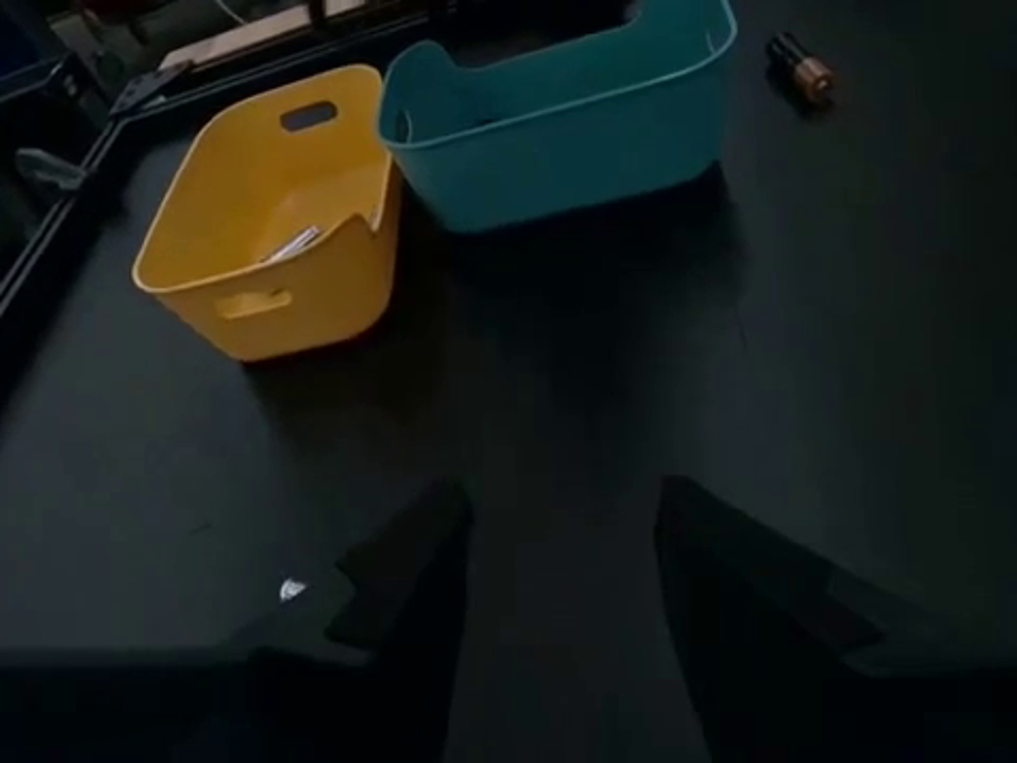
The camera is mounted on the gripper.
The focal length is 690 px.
Operator: Placing a thin print of this photo face down on a lightbox and looking down through the paper, which side would the yellow tray seen at (287, 176) appear on: left or right?
Robot: Right.
Operator: Turning the picture 90 degrees clockwise into portrait, which half would hold the dark cylindrical battery seen at (795, 62), the top or bottom?
Robot: Bottom.
